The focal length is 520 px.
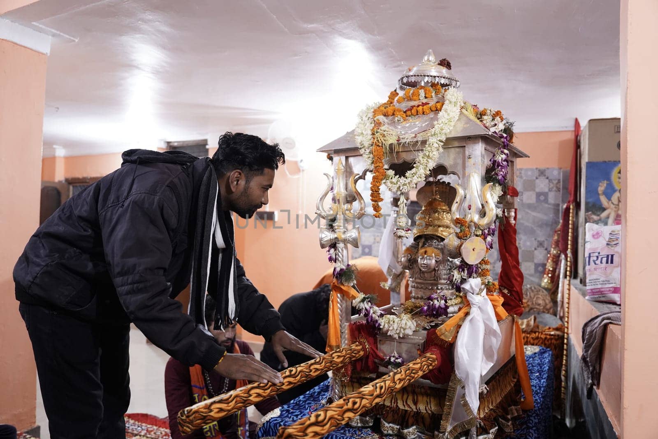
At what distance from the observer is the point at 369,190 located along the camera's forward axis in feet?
25.9

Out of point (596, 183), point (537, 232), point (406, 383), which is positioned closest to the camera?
point (406, 383)

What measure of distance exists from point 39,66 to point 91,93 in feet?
7.07

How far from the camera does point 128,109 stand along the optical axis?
7004mm

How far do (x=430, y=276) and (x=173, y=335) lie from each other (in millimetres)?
2308

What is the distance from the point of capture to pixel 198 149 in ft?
30.2

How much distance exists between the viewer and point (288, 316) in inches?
182

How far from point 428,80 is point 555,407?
4.02 m

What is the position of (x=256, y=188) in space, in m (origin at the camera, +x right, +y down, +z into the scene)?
(-0.31, -0.13, 2.25)

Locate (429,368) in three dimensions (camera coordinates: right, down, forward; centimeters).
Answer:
(52, 77, 269)

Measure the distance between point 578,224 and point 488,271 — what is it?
12.9 ft

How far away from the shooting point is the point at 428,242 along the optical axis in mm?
3791

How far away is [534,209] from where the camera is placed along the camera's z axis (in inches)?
271

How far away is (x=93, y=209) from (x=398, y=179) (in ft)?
5.77

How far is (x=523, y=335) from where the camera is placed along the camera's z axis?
5617mm

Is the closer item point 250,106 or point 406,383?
point 406,383

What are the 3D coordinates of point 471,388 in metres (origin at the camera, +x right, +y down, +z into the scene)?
(0.73, 0.86, 2.66)

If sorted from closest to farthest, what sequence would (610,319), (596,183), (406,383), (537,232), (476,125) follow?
(406,383), (476,125), (610,319), (596,183), (537,232)

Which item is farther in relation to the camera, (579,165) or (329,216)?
(579,165)

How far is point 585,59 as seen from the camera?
4.36m

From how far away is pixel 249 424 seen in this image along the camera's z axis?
4590 mm

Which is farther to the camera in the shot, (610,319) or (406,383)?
(610,319)

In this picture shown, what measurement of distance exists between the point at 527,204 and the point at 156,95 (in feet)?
16.0
